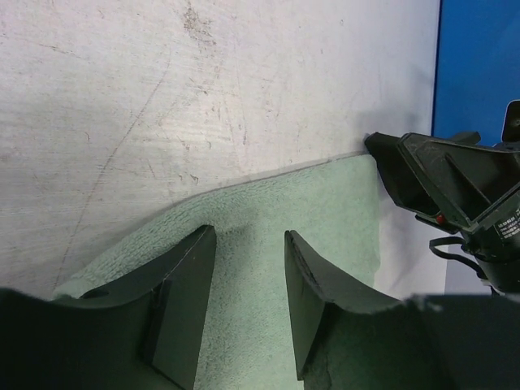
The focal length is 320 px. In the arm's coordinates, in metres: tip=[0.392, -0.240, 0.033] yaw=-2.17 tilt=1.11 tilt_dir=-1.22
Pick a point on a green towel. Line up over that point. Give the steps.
Green towel: at (327, 201)
Where the gripper would land: (222, 231)
Error right in the image: about 0.104 m
Error up in the image: about 0.009 m
Image right, in the arm's axes = (cos(yaw), sin(yaw)) = (cos(-2.17), sin(-2.17)) = (-0.564, -0.826)
Image up, in the arm's axes = (-sin(yaw), cos(yaw)) = (0.826, -0.564)
Move = error right * image right + error up * image up = 0.104 * (-0.564, -0.826) + 0.009 * (0.826, -0.564) = (-0.051, -0.091) m
New position = tip + move = (0.392, -0.240) + (-0.051, -0.091) = (0.341, -0.331) m
Length of the move = sqrt((-0.051)^2 + (-0.091)^2) = 0.104 m
Already lined up (within 0.02 m)? 0.104 >= 0.02, so no
